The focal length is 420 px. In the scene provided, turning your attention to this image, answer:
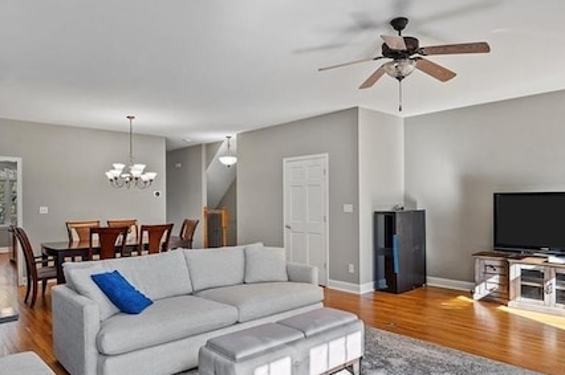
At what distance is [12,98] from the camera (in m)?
5.55

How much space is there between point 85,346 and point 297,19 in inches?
107

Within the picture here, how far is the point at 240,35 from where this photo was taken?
3.39 metres

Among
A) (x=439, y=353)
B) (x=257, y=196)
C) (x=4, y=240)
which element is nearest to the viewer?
(x=439, y=353)

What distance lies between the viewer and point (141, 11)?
118 inches

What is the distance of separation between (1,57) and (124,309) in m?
2.62

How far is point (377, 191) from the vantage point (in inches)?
241

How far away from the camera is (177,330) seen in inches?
122

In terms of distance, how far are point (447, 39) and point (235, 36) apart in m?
1.74

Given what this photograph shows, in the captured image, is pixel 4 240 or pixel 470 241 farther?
pixel 4 240

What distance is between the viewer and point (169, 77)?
15.0 ft

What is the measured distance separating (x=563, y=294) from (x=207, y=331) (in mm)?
4039

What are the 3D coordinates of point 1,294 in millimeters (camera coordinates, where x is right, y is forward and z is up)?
(-3790, 5777, -1461)

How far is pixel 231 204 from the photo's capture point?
37.1 ft

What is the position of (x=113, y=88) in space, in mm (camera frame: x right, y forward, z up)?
(-1958, 4980, 1152)

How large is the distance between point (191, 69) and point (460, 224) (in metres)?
4.24

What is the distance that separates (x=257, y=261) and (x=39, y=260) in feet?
11.7

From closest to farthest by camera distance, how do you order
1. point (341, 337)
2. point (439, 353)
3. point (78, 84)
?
point (341, 337), point (439, 353), point (78, 84)

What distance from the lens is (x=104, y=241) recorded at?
17.0ft

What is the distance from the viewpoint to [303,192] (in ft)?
22.0

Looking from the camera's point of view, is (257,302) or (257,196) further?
(257,196)

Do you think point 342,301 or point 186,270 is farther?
point 342,301

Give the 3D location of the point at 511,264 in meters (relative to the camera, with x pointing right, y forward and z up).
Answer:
(2.78, 4.95, -0.94)
